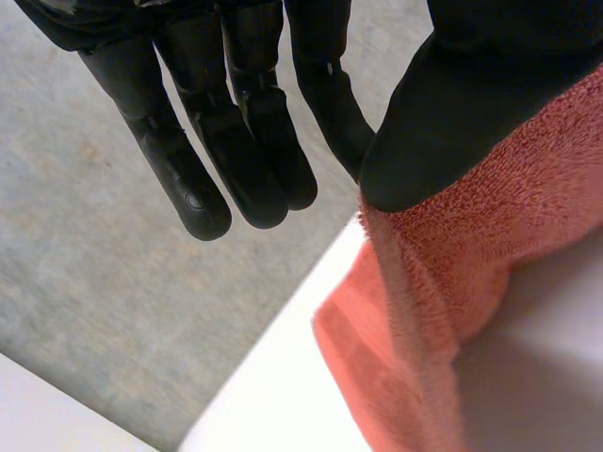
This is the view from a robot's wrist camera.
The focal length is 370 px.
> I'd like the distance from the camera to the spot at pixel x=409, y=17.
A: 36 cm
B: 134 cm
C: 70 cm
C: 70 cm
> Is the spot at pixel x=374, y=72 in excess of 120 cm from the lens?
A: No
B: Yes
A: No
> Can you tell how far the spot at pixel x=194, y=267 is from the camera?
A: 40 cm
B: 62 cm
B: 62 cm
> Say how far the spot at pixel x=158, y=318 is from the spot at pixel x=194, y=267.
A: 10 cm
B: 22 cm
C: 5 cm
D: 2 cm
A: 10 cm
